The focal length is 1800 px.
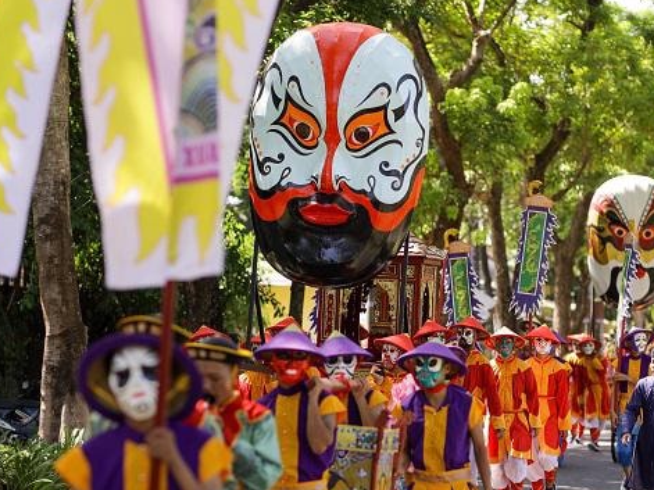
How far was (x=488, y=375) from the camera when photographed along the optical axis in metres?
17.8

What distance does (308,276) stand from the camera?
13.3 m

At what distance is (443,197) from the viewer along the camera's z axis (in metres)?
31.1

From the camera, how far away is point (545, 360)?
19.8m

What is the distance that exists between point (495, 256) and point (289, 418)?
88.7 ft

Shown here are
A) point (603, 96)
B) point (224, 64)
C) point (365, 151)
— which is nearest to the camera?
point (224, 64)

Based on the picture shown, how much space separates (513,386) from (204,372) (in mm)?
11067

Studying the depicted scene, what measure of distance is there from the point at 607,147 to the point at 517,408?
2053cm

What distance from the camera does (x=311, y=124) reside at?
13.6 metres

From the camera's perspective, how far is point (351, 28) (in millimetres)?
14068

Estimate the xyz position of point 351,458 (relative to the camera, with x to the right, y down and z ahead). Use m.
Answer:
(0.14, 1.24, 10.45)

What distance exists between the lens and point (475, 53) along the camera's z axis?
31.1 metres

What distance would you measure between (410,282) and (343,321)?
13.9 feet

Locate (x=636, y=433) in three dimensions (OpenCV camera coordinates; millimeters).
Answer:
(2933, 1789, 17037)

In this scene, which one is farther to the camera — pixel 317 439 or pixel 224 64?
pixel 317 439

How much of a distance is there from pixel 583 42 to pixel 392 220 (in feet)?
74.9

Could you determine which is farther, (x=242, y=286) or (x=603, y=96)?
(x=603, y=96)

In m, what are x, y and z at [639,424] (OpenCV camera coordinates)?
(2.94, 1.68, 16.91)

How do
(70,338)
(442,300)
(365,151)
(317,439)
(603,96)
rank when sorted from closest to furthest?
(317,439)
(365,151)
(70,338)
(442,300)
(603,96)

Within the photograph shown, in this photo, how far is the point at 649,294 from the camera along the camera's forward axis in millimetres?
28114

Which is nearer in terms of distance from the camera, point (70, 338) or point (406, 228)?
point (406, 228)

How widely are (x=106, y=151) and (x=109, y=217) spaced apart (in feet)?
0.79

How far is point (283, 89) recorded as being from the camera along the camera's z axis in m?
13.9
